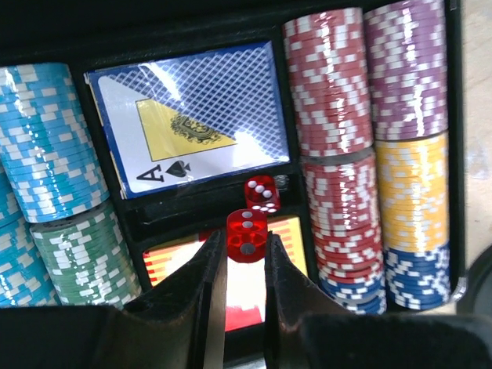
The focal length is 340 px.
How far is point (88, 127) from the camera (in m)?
0.17
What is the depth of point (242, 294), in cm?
20.3
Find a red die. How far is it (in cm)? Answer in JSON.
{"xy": [246, 220], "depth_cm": 14.2}
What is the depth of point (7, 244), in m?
0.16
